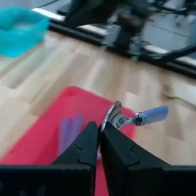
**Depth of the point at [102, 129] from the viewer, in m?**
0.092m

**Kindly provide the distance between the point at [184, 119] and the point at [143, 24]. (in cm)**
30.1cm

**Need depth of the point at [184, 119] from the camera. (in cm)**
42.3cm

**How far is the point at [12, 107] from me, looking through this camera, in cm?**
31.2cm

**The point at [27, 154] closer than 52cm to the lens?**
yes

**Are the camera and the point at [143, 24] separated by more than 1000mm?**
no

